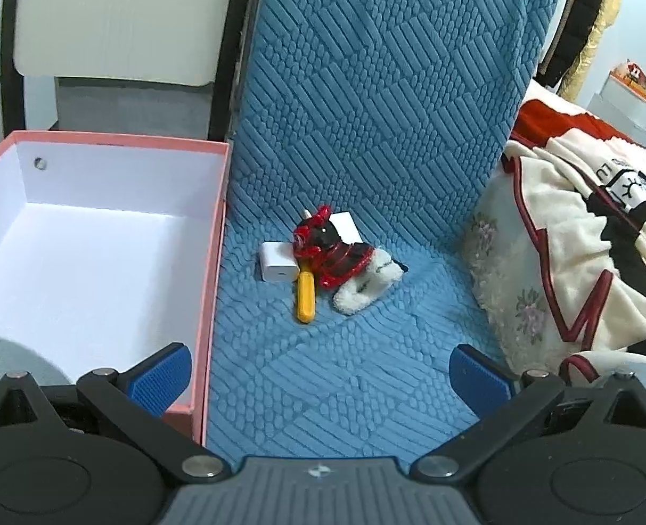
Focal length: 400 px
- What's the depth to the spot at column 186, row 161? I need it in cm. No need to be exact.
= 45
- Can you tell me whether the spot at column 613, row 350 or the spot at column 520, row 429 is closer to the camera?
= spot at column 520, row 429
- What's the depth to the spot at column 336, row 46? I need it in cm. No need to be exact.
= 40
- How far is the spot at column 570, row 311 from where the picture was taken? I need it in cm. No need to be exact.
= 38
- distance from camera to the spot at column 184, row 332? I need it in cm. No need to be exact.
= 39
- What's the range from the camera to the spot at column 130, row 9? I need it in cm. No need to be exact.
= 35
